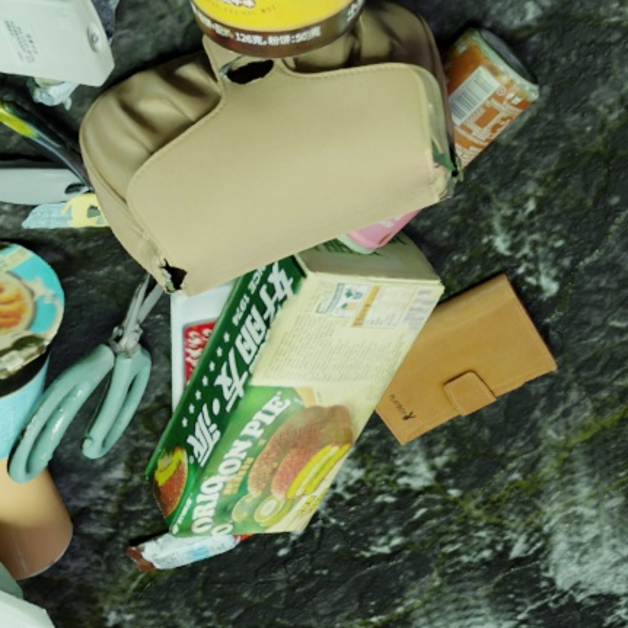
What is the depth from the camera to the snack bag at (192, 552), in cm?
105.5
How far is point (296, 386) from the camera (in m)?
0.872
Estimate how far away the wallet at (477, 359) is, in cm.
96.6
